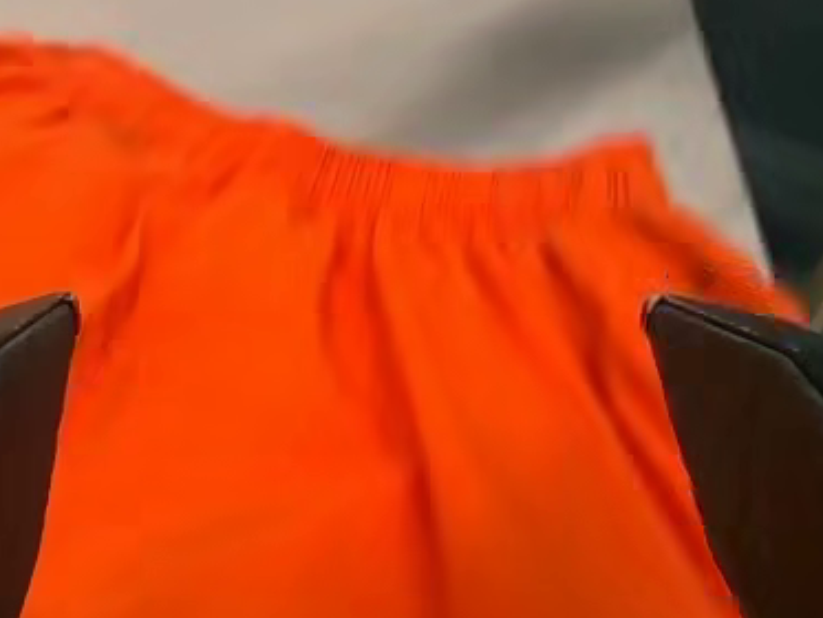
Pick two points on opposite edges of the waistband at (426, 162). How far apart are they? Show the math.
True size ≈ 18.9 cm
Endpoints: (82, 107), (666, 202)
Apparent size = √((666 - 82)² + (202 - 107)²) = 592 px
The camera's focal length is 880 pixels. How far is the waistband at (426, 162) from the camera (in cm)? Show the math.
Depth = focal length · true size / apparent size = 880 · 18.9 / 592 = 28.1 cm
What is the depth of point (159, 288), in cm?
24.0
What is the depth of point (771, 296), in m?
0.225
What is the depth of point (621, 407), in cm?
21.7
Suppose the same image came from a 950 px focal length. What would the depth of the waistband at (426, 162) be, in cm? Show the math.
Depth = focal length · true size / apparent size = 950 · 18.9 / 592 = 30.3 cm
